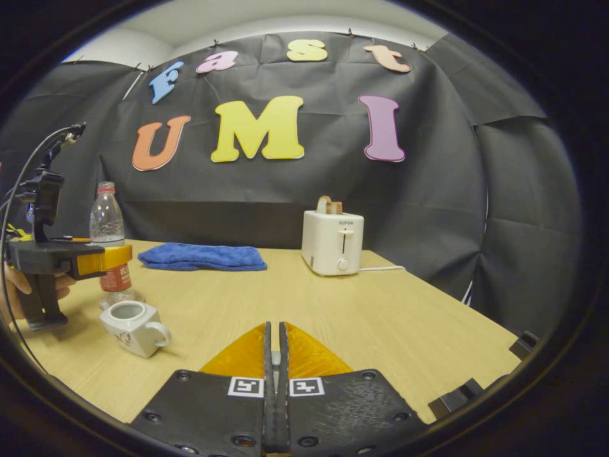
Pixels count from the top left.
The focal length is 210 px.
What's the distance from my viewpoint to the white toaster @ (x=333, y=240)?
about 49 cm
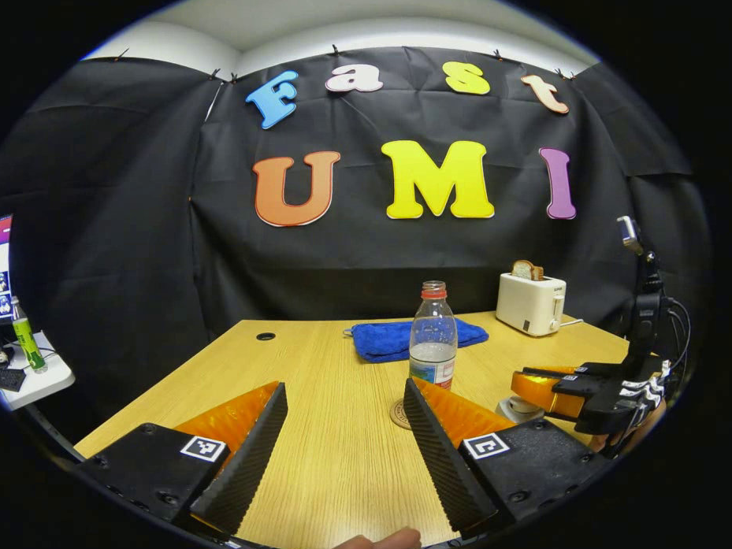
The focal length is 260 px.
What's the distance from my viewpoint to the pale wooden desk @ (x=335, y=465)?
about 21 cm
